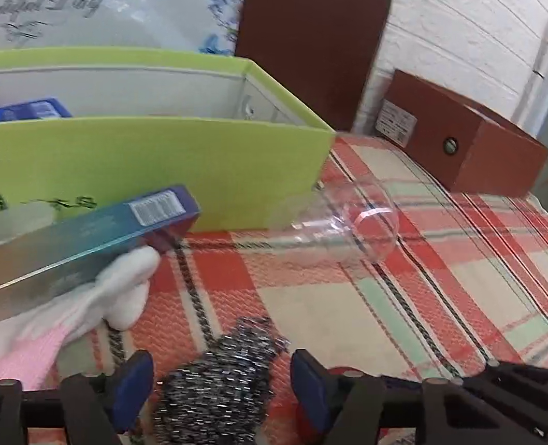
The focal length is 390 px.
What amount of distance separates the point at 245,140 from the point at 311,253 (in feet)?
0.341

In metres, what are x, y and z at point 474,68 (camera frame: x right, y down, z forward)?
(0.384, -0.296, 0.616)

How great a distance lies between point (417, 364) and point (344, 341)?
0.181 ft

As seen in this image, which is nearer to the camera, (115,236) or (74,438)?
(74,438)

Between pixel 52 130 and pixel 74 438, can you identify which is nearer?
pixel 74 438

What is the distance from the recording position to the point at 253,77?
352mm

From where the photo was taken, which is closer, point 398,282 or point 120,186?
point 120,186

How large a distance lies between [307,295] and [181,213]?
100 millimetres

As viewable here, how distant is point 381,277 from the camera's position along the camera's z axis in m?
0.291

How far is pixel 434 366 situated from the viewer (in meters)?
0.230

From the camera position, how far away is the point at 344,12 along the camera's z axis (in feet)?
1.446

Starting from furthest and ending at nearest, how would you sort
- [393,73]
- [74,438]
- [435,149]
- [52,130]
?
[393,73] > [435,149] > [52,130] > [74,438]

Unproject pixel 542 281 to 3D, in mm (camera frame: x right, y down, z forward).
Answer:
(340, 61, 394)

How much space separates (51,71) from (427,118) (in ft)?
1.493

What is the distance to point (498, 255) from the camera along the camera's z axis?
0.396 metres

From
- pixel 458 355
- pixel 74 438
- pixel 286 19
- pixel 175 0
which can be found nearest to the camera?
pixel 74 438

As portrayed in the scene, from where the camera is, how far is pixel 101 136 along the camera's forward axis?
0.188m

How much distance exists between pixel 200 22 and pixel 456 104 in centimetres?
32.6

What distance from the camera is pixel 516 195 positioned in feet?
1.900

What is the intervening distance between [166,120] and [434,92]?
0.412 metres

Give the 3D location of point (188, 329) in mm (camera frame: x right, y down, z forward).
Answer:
(-46, 57, 198)

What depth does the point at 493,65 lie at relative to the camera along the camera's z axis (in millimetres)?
629

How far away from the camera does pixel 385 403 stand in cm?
8.7
